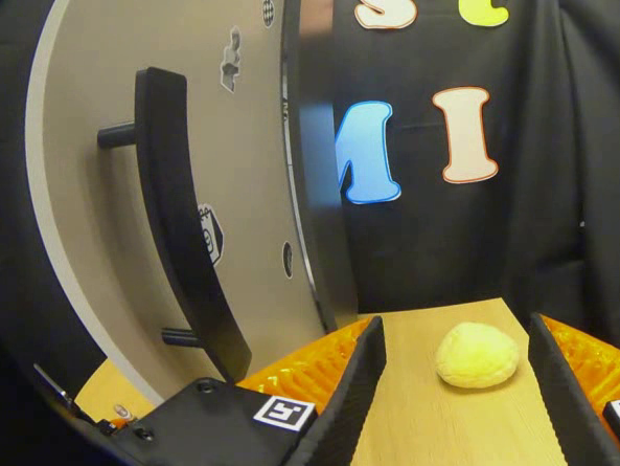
Input: From the camera's point of view, is point 499,45 more than 50 cm away?
Output: Yes
Input: Tell which is farther away: point 370,161 or point 242,29.
Output: Point 370,161
Input: Along the viewing direction, how far away is point 559,63? No need to be exact.
Output: 63 cm
Input: For this photo, is point 318,289 or point 469,169 closer to the camera?
Output: Point 318,289
Input: i need the depth for point 482,269
No need to be exact.
Output: 90 cm
Input: Compute the norm of the vector from point 559,63 to point 318,289. No need to be exact.
Output: 94 cm
Input: Between point 242,29 and point 370,161, what's the distance? No need to be exact.
Output: 64 cm
